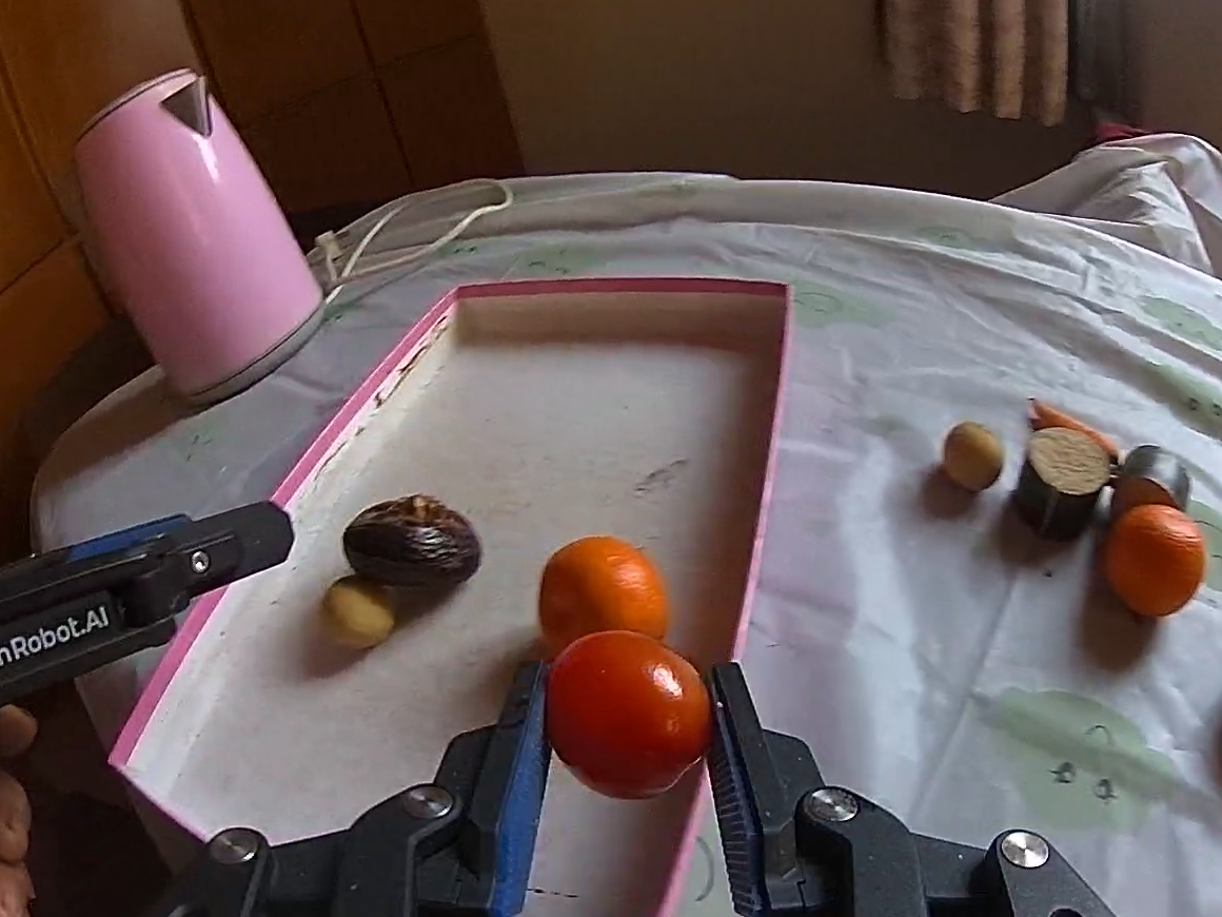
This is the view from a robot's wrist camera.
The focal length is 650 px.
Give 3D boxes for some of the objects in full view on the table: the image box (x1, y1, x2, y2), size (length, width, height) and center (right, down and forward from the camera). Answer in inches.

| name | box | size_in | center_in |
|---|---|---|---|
| dark green vegetable piece | [342, 494, 481, 589] | [1.7, 1.1, 1.5] | [-2.7, 1.4, 8.6] |

